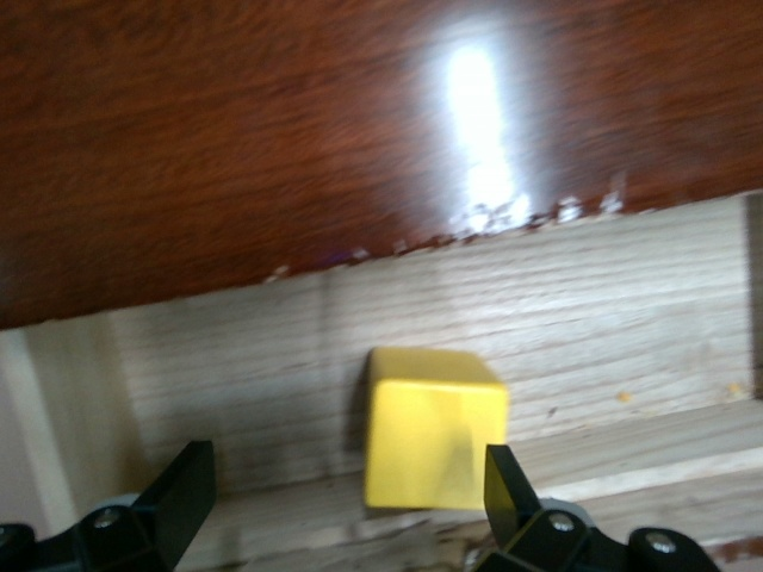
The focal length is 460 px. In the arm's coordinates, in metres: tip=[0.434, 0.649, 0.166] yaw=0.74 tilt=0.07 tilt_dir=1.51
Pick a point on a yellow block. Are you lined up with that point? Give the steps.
Yellow block: pixel (438, 402)
Going straight down, the gripper lands at: (354, 408)
Error right in the picture ≈ 0.031 m
Error up in the picture ≈ 0.018 m
Picture right, in the arm's axes = (cos(yaw), sin(yaw)) = (cos(0.74), sin(0.74)) = (0.738, 0.674)
Picture up, in the arm's axes = (-sin(yaw), cos(yaw)) = (-0.674, 0.738)
Move = error right × picture right + error up × picture up = 0.031 × (0.738, 0.674) + 0.018 × (-0.674, 0.738) = (0.011, 0.034) m
New position = tip + move = (0.434, 0.649) + (0.011, 0.034) = (0.445, 0.683) m
Distance to move = √(0.011² + 0.034²) = 0.036 m
Lined up (within 0.02 m)? 0.036 ≥ 0.02, so no
